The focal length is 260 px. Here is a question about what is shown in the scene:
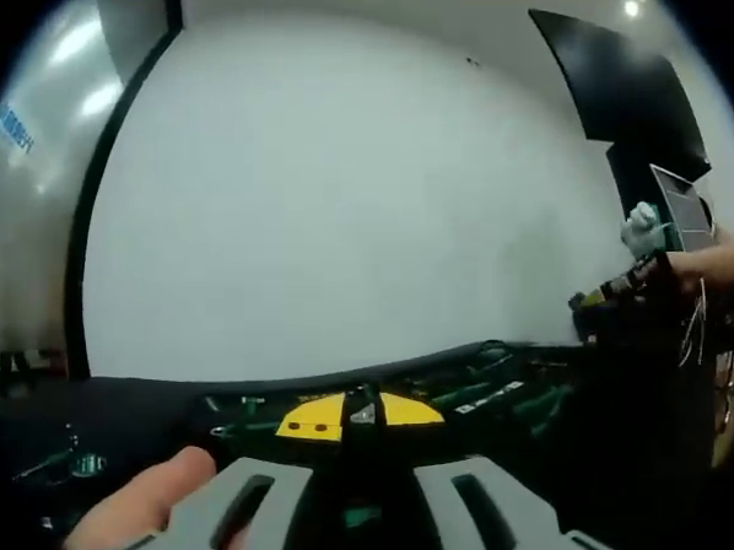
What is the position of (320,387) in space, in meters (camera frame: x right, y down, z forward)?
(-0.070, 0.171, 0.366)

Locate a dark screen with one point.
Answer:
[614, 79]

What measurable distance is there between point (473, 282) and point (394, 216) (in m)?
0.329

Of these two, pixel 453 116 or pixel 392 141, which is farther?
pixel 453 116

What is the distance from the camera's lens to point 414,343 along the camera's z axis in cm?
68.6

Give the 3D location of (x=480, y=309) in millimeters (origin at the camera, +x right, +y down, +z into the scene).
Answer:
(369, 112, 780)

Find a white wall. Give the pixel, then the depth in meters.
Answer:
[338,197], 0.679 meters

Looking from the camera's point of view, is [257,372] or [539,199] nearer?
[257,372]

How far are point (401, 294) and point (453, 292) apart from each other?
0.575 ft

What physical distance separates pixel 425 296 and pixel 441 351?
167mm

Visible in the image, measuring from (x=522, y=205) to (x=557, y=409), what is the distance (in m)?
1.011

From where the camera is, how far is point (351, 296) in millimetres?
650

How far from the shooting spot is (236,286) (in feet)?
1.843

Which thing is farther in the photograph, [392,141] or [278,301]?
[392,141]

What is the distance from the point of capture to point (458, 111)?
3.008 feet

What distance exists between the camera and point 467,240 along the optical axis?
0.800 metres

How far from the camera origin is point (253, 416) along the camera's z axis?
0.237 meters

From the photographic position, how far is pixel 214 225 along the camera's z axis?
56.2cm

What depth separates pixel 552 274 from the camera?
0.953 metres
